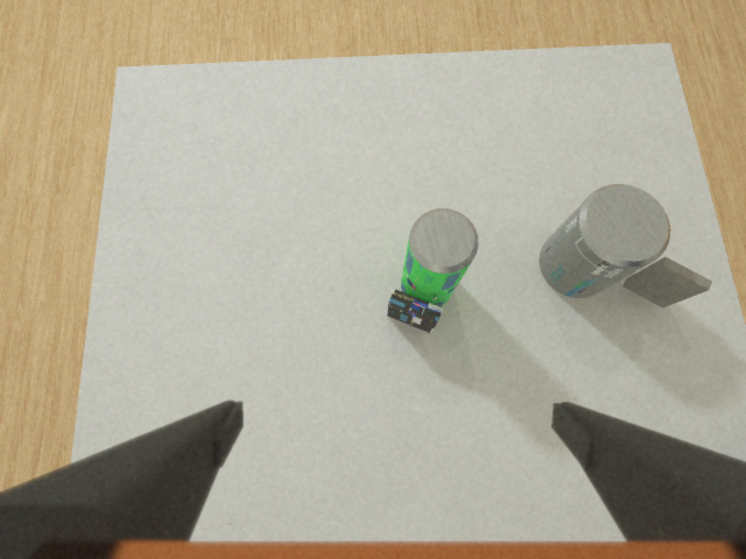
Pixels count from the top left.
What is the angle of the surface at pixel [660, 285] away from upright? 0 degrees
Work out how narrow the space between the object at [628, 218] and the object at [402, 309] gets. 4.7 in
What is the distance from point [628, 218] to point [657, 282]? 3.8 in
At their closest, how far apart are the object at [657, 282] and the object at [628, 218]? 0.6 in
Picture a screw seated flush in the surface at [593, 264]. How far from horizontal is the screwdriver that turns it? 0 degrees
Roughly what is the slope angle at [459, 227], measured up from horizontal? 0 degrees
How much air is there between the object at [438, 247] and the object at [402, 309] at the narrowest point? 0.2 in
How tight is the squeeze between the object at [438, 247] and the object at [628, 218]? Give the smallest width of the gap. 3.6 in
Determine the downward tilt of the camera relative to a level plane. 74 degrees
